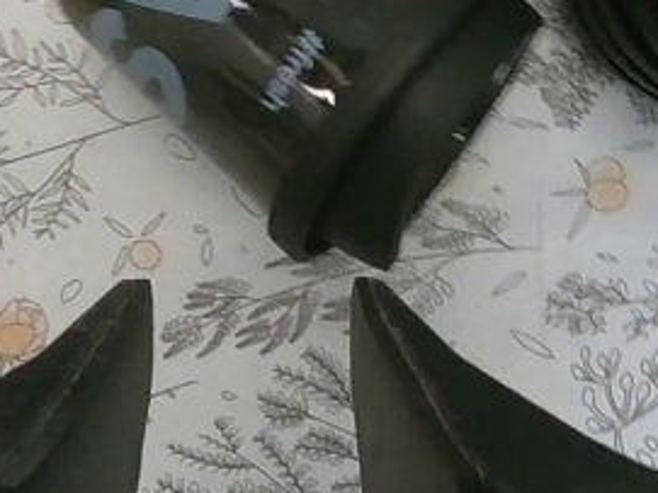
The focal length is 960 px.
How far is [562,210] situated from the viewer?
0.904 feet

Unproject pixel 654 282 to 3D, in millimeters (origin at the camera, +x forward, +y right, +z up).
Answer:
(277, 91, -10)

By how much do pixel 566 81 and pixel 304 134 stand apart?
0.121 meters

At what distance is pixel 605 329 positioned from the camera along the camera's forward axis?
0.279 metres

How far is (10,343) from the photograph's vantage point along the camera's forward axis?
0.948ft

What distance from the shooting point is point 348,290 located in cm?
28.2

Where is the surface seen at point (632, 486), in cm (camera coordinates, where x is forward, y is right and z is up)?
(7.7, 2.3, -1.8)

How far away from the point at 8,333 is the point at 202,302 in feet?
0.202

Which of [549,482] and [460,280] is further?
[460,280]

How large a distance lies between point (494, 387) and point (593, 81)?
0.185 m

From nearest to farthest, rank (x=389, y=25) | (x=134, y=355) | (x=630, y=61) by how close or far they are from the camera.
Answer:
1. (x=134, y=355)
2. (x=389, y=25)
3. (x=630, y=61)

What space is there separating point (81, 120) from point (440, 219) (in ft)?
0.360

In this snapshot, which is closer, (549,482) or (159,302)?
(549,482)

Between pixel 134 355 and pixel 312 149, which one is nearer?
pixel 134 355

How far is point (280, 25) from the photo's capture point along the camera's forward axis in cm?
17.6

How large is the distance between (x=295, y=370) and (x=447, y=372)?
0.181 metres

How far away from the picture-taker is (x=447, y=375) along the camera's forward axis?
106 mm

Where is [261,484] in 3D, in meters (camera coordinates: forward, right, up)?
(0.290, -0.021, -0.071)

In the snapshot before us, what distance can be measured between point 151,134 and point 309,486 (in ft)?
0.376

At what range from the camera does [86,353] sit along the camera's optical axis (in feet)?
0.361

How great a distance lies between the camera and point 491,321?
11.05 inches

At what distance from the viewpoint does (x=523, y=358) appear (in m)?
0.281

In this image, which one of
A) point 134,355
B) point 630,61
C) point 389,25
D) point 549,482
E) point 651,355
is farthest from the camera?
point 651,355
